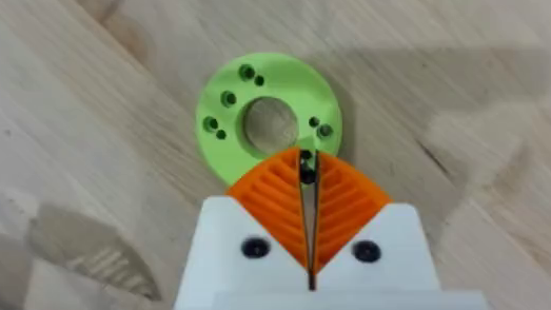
Question: between point (232, 254) and point (537, 299) which is further from camera
Return JSON.
Answer: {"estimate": "point (537, 299)"}

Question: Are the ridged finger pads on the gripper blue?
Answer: No, they're orange.

Question: Could you figure out which of point (293, 232) and point (485, 64) is farther away? Return JSON.
Answer: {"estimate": "point (485, 64)"}

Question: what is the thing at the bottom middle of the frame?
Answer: It's the gripper, with two fingers on a white body.

Question: What's the range from the camera to point (355, 299)? [cm] Return JSON.
Answer: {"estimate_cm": 11.1}

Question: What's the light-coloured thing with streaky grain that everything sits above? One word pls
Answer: Wood

Question: In this picture, how far from the camera is the flat green disc located at (270, 121)? [cm] Return JSON.
Answer: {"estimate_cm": 21.4}

